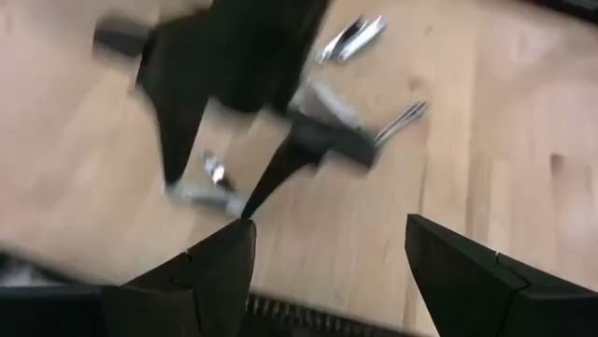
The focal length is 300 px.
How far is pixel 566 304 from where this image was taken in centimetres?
4.8

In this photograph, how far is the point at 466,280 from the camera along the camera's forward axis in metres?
0.072

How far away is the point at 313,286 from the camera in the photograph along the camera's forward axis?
245 mm

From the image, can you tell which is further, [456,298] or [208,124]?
[208,124]

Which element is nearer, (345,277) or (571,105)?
(345,277)

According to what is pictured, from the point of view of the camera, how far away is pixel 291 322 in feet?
0.705

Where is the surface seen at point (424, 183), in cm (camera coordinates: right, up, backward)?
(12.0, -1.1, -29.5)

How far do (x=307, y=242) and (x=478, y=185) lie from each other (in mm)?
184

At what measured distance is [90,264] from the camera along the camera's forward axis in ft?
0.754

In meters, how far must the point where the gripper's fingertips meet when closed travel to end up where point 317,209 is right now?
0.162

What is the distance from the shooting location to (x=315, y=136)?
18.1cm

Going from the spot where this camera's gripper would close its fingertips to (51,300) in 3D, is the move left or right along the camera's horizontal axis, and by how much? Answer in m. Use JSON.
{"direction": "left", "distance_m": 0.040}

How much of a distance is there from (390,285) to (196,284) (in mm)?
227

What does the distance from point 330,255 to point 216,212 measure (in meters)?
0.103

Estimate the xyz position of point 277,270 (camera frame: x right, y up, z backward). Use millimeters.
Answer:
(-19, -80, -247)

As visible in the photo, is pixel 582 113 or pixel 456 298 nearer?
pixel 456 298

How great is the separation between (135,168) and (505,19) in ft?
1.629

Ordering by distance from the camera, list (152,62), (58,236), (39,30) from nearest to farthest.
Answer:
(152,62) < (58,236) < (39,30)

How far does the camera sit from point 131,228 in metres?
0.244

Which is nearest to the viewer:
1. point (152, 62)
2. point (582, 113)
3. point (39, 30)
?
point (152, 62)

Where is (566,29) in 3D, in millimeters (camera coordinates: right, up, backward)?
(371, 199, -420)

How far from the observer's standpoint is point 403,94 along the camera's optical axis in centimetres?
33.5

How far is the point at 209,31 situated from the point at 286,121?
2.88 inches

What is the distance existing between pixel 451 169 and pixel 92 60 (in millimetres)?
378

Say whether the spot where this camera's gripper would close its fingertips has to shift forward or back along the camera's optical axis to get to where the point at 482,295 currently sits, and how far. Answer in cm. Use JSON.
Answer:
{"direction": "back", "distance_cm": 4.3}

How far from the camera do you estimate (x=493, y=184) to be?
12.00 inches

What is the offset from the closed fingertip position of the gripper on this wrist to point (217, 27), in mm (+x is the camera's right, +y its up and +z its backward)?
(-48, 83, -25)
